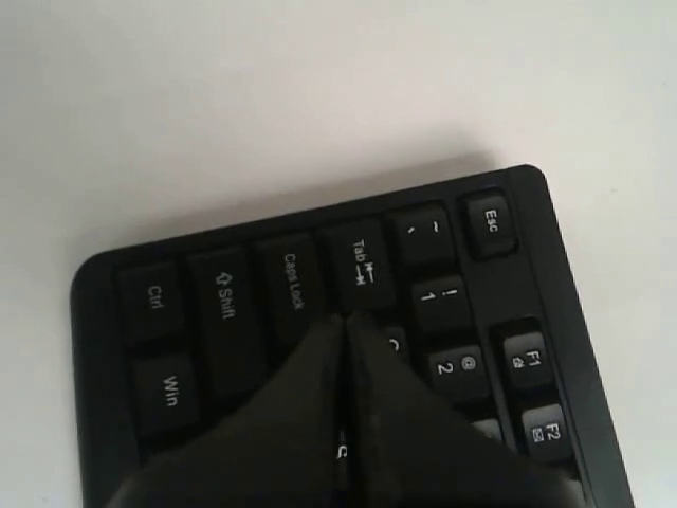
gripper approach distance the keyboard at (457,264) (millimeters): 31
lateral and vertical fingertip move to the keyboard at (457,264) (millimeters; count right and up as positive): [32, 15]
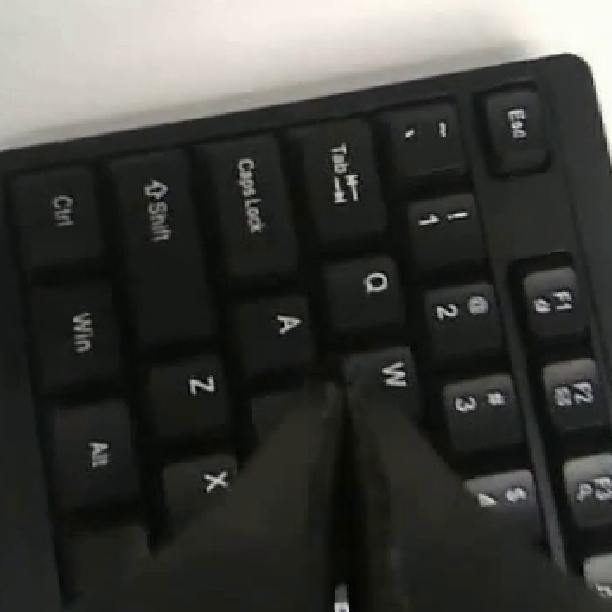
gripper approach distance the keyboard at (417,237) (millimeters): 62
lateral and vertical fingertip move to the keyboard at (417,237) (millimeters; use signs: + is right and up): [16, 16]
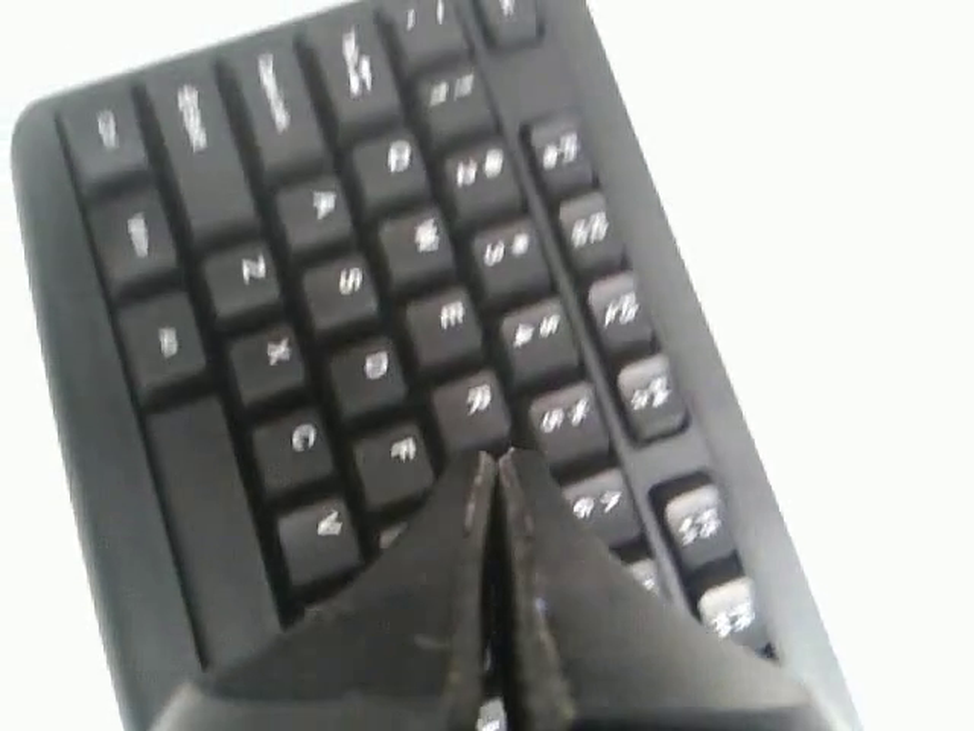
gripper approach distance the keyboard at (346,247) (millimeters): 62
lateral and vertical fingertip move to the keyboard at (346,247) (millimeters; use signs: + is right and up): [-32, 34]
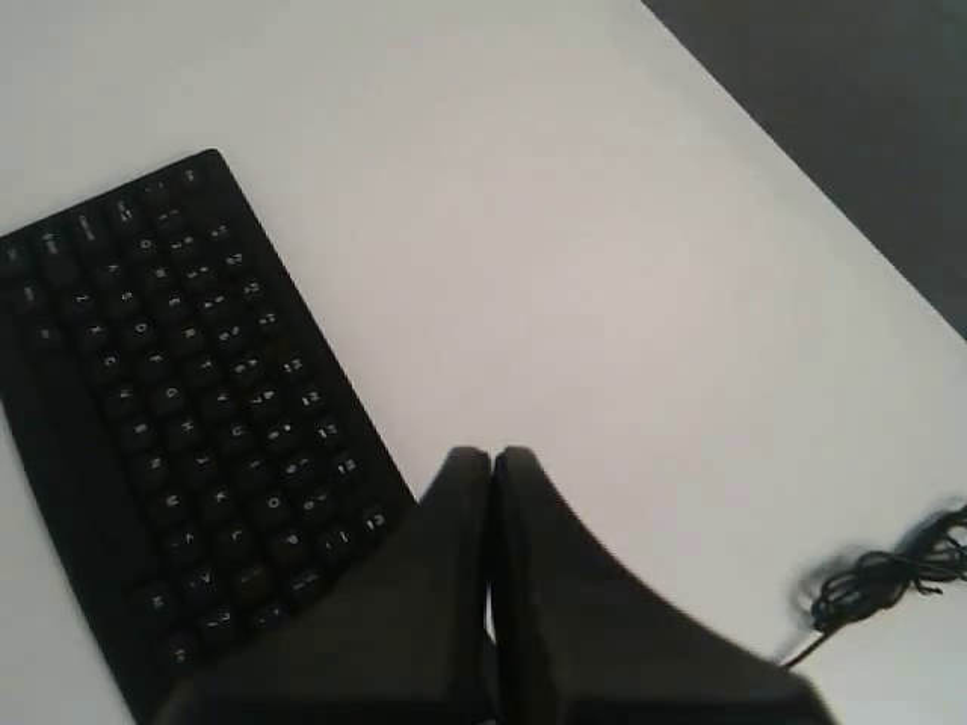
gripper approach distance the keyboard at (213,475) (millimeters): 196
